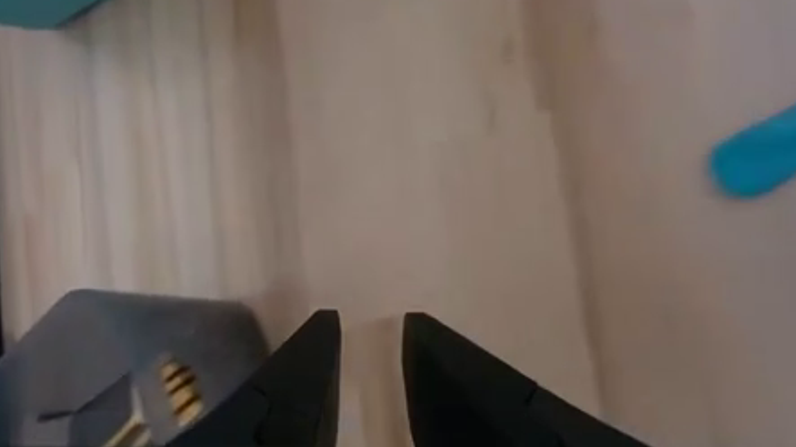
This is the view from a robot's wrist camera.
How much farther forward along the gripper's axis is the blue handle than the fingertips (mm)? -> 66
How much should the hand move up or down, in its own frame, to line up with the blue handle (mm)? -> 25 up
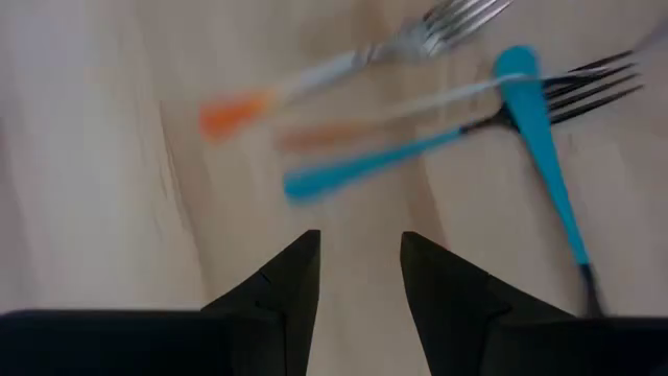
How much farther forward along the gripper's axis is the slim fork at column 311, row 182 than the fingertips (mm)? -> 82
